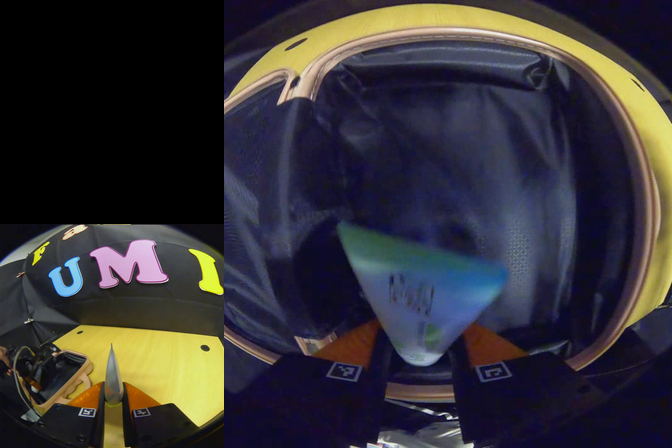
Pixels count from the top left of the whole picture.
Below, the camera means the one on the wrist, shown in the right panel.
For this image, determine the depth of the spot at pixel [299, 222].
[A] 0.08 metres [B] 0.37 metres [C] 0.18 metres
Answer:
[A] 0.08 metres
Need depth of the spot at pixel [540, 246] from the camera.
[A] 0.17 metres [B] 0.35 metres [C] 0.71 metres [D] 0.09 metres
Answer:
[A] 0.17 metres
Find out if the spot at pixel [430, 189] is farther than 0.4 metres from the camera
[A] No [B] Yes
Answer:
[A] No
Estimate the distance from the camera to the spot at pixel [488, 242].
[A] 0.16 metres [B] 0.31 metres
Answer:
[A] 0.16 metres
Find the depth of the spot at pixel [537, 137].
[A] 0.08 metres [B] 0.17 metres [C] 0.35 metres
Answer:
[B] 0.17 metres
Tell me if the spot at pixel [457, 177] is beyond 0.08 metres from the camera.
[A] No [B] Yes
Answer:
[B] Yes
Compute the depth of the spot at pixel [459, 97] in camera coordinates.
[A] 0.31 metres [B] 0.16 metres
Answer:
[B] 0.16 metres
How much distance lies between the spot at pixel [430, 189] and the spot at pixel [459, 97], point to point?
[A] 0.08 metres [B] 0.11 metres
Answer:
[B] 0.11 metres
